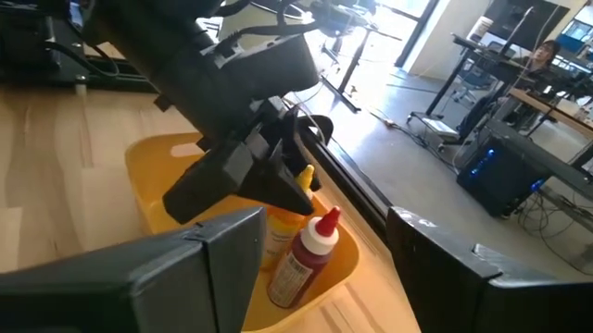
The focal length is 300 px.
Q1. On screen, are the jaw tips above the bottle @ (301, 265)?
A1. Yes

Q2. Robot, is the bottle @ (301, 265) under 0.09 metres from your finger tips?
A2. No

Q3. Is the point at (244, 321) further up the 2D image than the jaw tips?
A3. No

